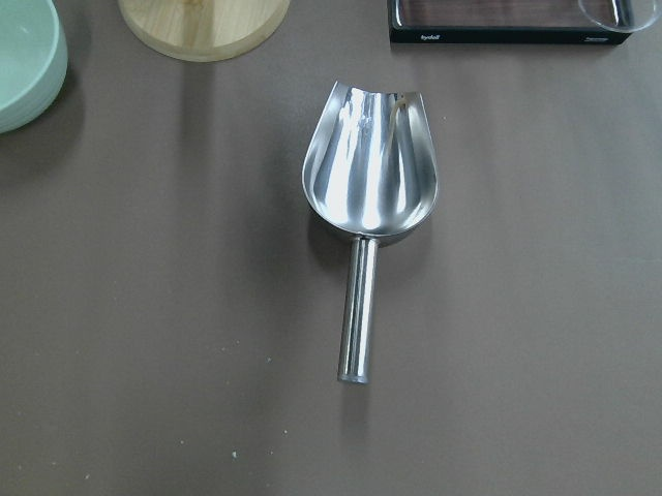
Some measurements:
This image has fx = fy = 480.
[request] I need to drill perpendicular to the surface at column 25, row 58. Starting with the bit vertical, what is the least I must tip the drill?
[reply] 14 deg
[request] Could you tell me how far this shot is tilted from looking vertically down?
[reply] 15 deg
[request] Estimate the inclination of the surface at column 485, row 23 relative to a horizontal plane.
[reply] 3 deg
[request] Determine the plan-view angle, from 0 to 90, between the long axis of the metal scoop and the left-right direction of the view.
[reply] 88 deg
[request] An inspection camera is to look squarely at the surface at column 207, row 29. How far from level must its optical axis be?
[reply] 89 deg
